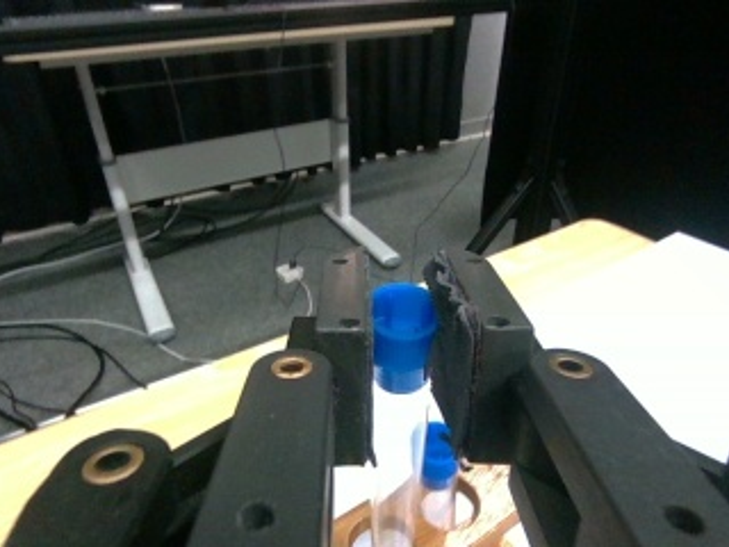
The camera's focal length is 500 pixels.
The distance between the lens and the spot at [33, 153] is one hundred sixty-nine centimetres.
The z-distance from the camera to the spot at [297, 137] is one hundred sixty-eight centimetres.
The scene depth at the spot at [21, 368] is one hundred twenty-five centimetres.
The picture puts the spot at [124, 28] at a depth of eighty-four centimetres.
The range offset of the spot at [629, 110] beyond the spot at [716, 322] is seventy-seven centimetres.
